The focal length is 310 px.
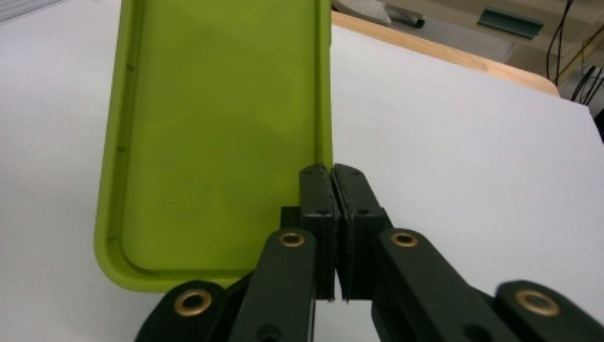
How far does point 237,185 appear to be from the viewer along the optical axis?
0.105 metres

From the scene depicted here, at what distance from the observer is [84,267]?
159 millimetres

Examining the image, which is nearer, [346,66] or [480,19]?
[346,66]

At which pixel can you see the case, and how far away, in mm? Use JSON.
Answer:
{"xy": [214, 136], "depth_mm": 107}

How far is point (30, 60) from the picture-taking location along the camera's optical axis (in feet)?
0.863

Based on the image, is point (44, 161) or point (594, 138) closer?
point (44, 161)

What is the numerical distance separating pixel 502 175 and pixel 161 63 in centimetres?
25.5

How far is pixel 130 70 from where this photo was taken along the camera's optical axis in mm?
104

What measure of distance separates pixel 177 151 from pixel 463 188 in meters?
0.209

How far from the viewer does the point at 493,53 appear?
69.91 inches

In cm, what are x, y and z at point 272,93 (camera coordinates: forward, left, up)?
(11.1, 1.0, 2.8)

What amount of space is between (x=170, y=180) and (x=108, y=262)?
0.030m

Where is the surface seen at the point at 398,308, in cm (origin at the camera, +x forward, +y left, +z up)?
(6.4, -2.0, -2.8)

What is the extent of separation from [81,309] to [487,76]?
1.374 ft

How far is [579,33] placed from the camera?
111.4 centimetres

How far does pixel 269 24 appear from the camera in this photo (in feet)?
0.379

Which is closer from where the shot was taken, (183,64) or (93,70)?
(183,64)

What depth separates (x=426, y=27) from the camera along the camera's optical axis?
6.224 feet
